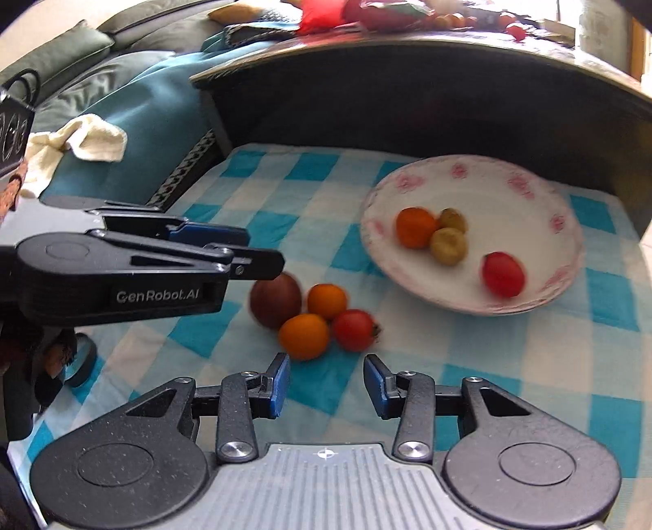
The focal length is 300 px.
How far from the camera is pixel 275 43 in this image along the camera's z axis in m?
0.519

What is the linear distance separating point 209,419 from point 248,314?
9.2 centimetres

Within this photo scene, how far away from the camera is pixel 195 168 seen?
0.405m

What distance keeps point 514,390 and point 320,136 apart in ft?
1.170

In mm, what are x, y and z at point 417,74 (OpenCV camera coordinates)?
(91, -215, 240)

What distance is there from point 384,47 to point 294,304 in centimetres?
26.2

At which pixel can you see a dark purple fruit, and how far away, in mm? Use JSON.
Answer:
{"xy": [276, 300], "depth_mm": 206}

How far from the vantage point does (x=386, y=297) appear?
0.738 feet

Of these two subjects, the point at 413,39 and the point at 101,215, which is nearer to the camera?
the point at 101,215

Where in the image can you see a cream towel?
(78,143)

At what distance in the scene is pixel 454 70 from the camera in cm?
21.9

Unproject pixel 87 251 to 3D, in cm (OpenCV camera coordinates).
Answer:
(-9.6, -1.4, 9.1)

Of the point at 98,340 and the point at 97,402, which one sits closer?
the point at 97,402

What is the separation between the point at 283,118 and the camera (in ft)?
1.167

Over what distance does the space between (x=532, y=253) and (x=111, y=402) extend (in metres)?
0.385

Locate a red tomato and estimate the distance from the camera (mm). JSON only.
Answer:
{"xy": [353, 329], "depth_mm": 191}

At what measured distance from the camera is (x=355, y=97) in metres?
0.293

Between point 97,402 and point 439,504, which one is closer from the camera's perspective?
point 439,504

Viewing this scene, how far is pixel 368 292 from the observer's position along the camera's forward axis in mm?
232

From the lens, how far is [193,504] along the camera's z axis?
38 millimetres

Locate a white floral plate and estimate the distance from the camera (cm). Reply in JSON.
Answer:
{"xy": [489, 184], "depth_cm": 24.9}
